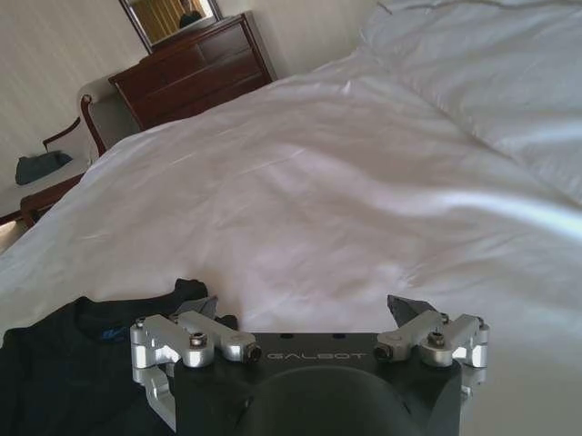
Work out how far point x=460, y=90 is from the camera's viewpoint. Measure in metres. Tell me briefly. 0.481 m or so.
What distance is there between point x=16, y=73 and point x=336, y=96 in metres? Tell me briefly. Around 3.545 m, point to point.
Is point x=336, y=96 more in the foreground than point x=507, y=320? Return a boolean. False
please estimate depth for point x=91, y=274
Measure in metres. Tell me briefly. Roughly 0.570 m from the viewpoint.
What's the distance from my viewpoint to point x=107, y=114 in metres? Tell me briefly. Depth: 2.788 m.
i need the depth for point x=191, y=284
Measure in metres. Answer in a sentence. The camera is 0.424 m from point x=191, y=284.
